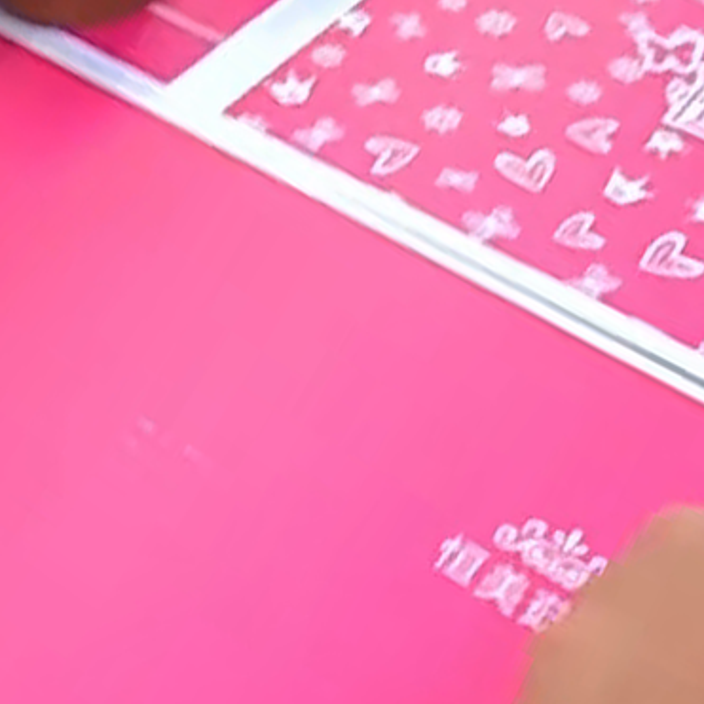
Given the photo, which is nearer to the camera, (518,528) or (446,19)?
(518,528)

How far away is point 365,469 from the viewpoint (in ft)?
1.536

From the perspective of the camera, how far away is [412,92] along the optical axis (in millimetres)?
584

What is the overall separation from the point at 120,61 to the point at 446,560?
0.263 metres

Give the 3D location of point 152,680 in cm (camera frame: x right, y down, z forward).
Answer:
(-5.7, 9.3, 43.1)

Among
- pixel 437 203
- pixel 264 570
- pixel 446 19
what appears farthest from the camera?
pixel 446 19

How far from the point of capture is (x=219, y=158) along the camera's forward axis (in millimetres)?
559

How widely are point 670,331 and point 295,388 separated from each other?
128mm

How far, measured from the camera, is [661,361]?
1.620 ft

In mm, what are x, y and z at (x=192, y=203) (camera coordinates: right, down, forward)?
(-59, -55, 545)

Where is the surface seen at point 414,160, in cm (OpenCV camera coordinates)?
(2.4, -7.3, 55.7)

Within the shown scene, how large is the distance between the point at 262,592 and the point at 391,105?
222 millimetres

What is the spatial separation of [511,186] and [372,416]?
4.68 inches

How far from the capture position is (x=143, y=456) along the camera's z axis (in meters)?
0.467

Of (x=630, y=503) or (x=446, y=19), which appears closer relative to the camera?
(x=630, y=503)

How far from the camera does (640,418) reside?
19.05 inches

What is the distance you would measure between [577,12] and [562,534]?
26.0 cm

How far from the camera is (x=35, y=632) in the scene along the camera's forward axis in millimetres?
434

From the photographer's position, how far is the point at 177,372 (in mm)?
492

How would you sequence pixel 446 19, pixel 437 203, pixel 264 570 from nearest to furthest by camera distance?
1. pixel 264 570
2. pixel 437 203
3. pixel 446 19

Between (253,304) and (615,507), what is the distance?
0.142m

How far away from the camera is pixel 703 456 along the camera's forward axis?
0.476 meters

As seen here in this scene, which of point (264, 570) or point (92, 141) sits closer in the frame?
point (264, 570)
